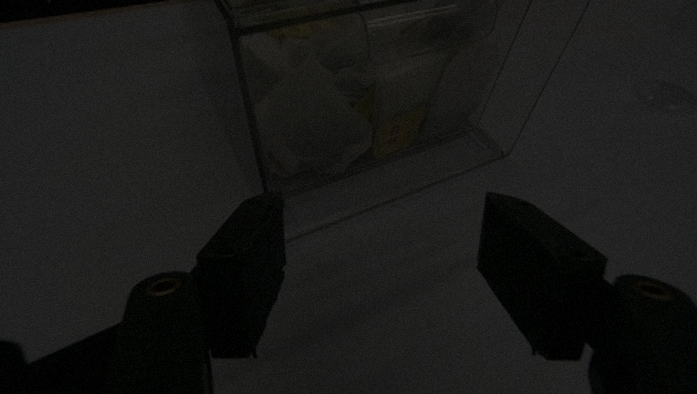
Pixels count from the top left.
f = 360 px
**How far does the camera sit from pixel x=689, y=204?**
8.3 inches

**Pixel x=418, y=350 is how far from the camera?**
6.0 inches

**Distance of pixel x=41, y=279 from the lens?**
6.5 inches

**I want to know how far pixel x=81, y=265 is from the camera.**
6.8 inches

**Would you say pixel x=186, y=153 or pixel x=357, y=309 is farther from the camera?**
pixel x=186, y=153

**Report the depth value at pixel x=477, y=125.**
9.4 inches

